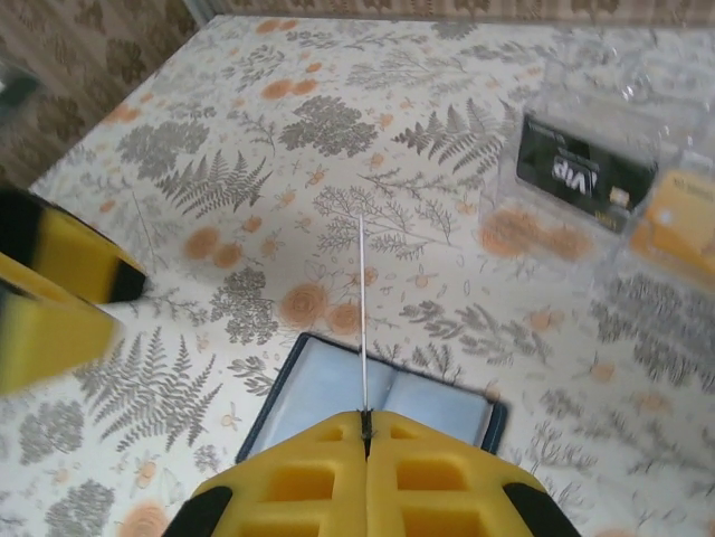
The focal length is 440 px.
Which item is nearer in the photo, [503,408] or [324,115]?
[503,408]

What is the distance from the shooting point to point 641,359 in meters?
0.26

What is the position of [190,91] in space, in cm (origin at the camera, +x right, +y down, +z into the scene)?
(-24.4, -25.3, 61.9)

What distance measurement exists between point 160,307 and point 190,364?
0.08 metres

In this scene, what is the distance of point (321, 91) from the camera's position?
1.713 feet

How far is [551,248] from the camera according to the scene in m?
0.32

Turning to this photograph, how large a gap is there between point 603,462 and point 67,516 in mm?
365

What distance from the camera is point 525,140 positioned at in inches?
11.95

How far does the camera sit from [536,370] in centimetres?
27.7

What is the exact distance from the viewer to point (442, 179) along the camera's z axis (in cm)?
38.8

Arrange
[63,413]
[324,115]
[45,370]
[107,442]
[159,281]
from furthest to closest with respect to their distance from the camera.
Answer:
1. [324,115]
2. [159,281]
3. [63,413]
4. [107,442]
5. [45,370]

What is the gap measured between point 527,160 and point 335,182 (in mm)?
185

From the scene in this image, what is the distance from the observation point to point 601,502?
23.1 centimetres

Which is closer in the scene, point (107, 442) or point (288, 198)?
point (107, 442)

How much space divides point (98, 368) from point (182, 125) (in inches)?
13.15

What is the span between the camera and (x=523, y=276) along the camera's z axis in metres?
0.32

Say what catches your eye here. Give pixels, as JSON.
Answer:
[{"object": "clear plastic box", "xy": [604, 169]}]

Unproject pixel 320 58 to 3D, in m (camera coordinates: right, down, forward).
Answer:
(-0.053, -0.272, 0.564)
